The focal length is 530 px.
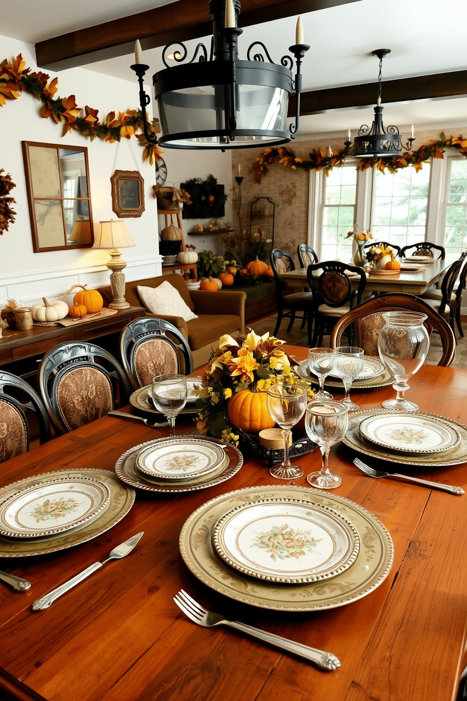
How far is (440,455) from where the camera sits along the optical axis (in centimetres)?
132

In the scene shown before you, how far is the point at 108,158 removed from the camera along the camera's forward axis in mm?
4316

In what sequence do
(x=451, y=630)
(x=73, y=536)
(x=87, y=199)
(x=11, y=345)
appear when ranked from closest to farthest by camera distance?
1. (x=451, y=630)
2. (x=73, y=536)
3. (x=11, y=345)
4. (x=87, y=199)

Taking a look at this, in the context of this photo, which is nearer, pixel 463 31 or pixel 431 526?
pixel 431 526

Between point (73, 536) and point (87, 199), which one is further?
point (87, 199)

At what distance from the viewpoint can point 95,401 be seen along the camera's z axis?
6.40ft

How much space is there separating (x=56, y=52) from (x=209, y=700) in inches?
150

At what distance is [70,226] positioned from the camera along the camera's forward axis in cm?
404

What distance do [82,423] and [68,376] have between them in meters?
0.19

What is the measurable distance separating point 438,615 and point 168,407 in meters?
0.80

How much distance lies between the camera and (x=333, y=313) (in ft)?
16.8

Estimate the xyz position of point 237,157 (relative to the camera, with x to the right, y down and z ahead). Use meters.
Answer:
(0.07, -2.98, 8.12)

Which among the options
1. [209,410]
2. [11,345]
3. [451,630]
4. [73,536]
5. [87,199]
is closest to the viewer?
[451,630]

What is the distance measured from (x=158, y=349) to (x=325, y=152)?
6.14m

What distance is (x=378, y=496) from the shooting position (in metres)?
1.17

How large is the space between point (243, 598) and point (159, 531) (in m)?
0.29

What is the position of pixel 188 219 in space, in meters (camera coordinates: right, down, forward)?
(-0.61, -1.79, 7.19)

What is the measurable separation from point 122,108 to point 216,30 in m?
3.60

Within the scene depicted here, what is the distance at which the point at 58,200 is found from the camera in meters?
3.89

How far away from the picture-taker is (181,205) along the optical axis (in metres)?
6.15

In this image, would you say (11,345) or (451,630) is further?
(11,345)

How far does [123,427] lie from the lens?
161 cm

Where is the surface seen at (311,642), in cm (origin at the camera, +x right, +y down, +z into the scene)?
(11, 42, 76)
